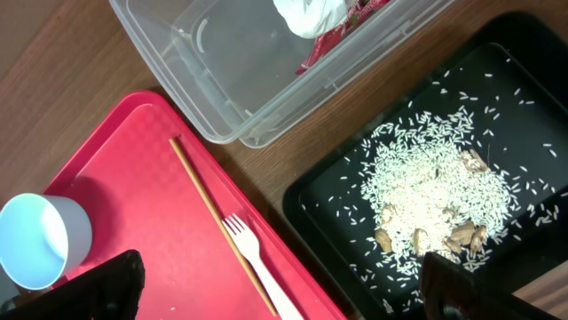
end effector lateral offset to the wrapper @ column 328, row 19 ... right by 45 mm
TCP vertical move in camera frame for the wrapper @ column 328, row 19 ... up
